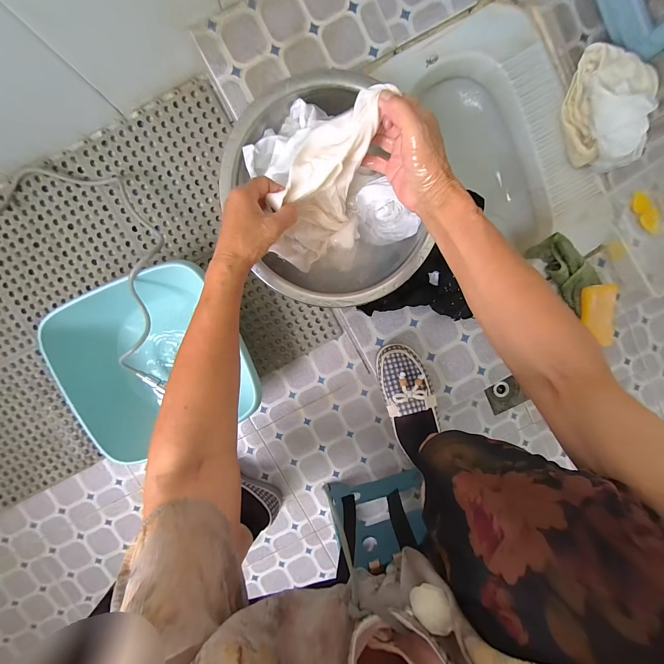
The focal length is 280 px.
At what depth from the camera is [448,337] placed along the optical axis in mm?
549

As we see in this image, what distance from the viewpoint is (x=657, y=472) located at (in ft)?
0.545

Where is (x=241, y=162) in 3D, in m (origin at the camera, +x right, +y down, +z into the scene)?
(-0.133, -0.250, 0.417)

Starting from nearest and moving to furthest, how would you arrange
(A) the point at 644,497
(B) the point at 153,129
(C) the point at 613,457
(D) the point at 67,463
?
(A) the point at 644,497, (C) the point at 613,457, (B) the point at 153,129, (D) the point at 67,463

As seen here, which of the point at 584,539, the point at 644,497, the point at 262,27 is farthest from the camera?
the point at 262,27

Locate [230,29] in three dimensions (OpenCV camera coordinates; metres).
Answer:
(-0.168, -0.502, 0.471)

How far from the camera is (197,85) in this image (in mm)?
555

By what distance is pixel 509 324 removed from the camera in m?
0.287

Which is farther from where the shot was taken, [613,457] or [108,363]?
[108,363]

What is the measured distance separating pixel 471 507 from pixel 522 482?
3.5cm

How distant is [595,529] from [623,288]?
2.104 ft

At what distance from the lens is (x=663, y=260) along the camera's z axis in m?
0.559

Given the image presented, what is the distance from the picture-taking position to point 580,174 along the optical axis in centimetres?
53.8

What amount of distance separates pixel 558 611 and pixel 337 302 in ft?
1.202

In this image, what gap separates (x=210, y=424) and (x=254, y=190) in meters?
0.260

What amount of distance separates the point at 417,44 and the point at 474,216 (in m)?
0.447

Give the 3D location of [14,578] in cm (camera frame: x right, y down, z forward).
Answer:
(-77.2, 60.1, 69.0)

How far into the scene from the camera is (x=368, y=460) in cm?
68.8

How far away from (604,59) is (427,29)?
293mm

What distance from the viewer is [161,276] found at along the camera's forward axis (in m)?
0.514

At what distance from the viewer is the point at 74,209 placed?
0.575 m

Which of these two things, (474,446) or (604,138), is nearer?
(474,446)

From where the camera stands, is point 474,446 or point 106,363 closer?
point 474,446
